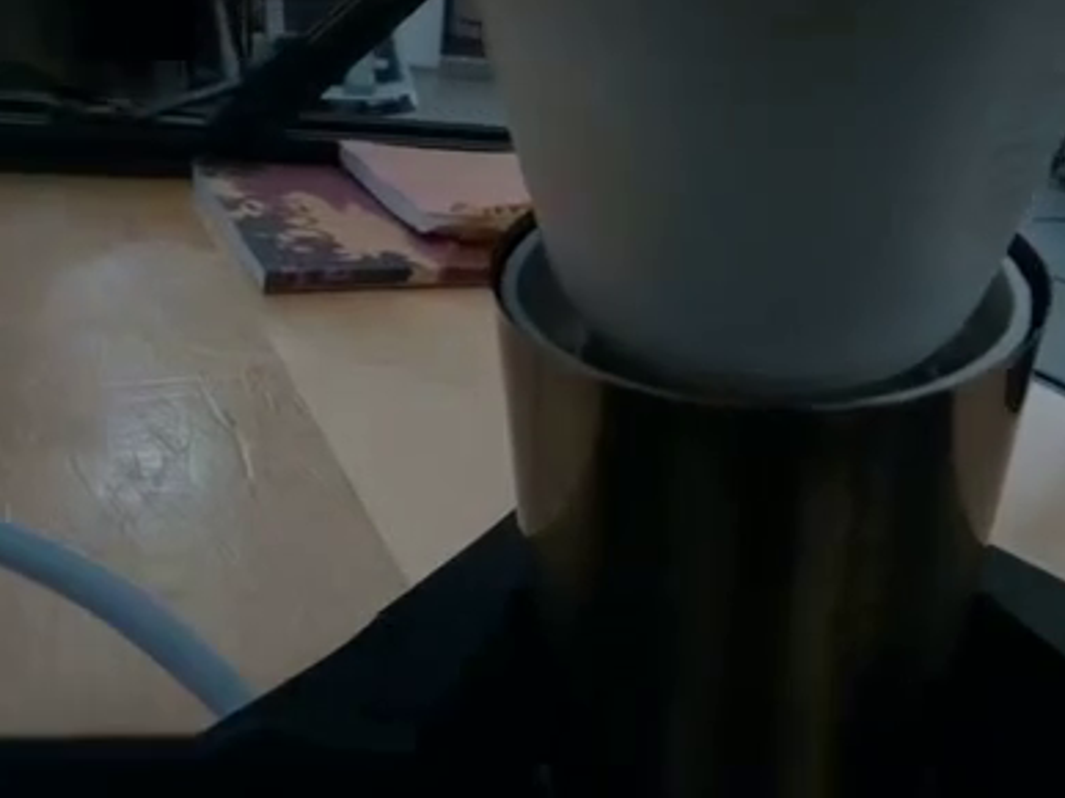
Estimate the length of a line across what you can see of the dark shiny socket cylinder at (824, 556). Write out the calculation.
True size: about 3.6 cm
Opposite edges: (535, 545), (980, 563)
Apparent size = sqrt((980 - 535)^2 + (563 - 545)^2) = 445 px
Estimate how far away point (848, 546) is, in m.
0.062
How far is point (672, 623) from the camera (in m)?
0.066
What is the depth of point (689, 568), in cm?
6.3
